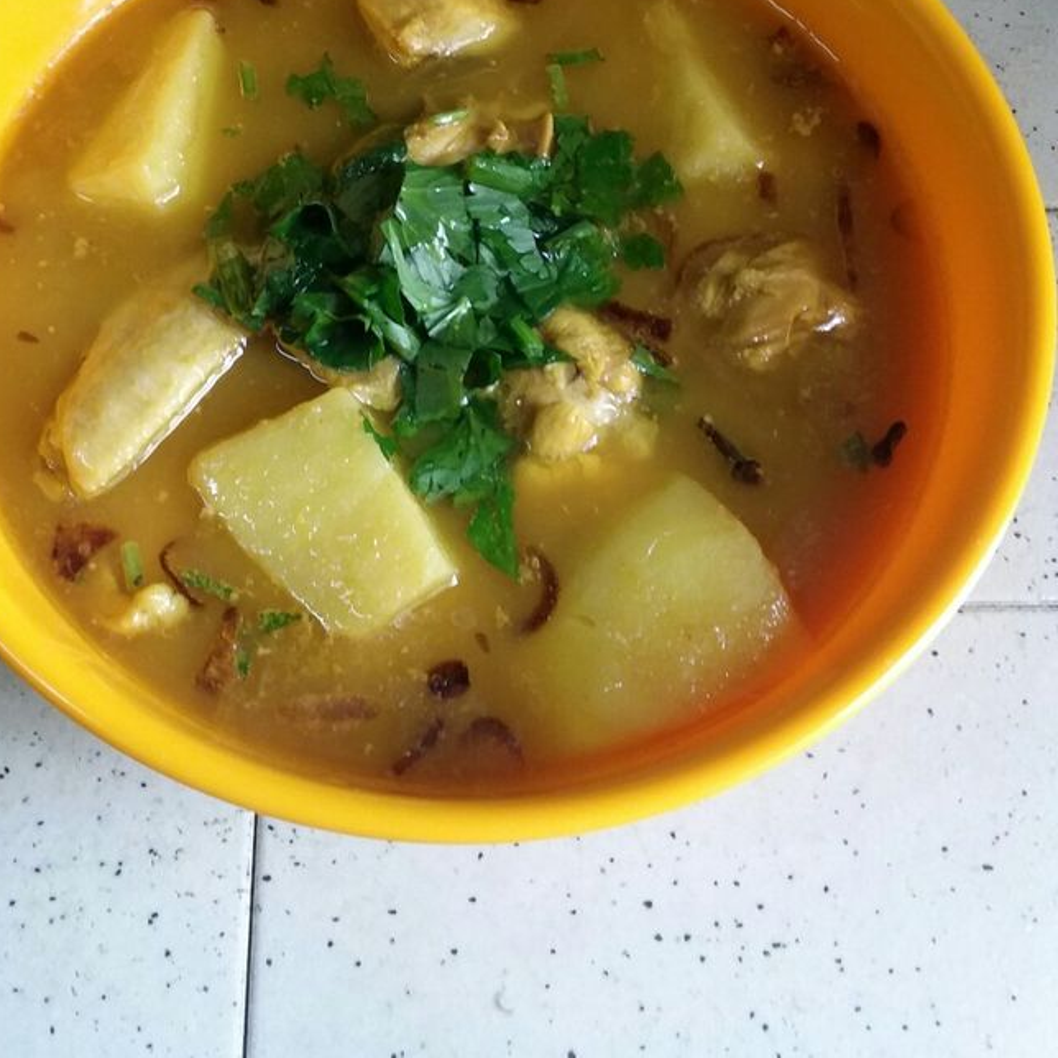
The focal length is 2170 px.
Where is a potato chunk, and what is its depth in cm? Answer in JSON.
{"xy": [657, 620], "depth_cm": 33.5}
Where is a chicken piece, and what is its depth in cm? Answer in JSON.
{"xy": [137, 383], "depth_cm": 34.5}
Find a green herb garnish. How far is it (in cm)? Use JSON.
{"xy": [437, 285], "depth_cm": 35.1}
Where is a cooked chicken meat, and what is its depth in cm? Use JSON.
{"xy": [764, 298], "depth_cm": 35.2}
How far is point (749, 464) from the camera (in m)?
0.350
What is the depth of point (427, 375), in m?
0.350
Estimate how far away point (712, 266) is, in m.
0.360
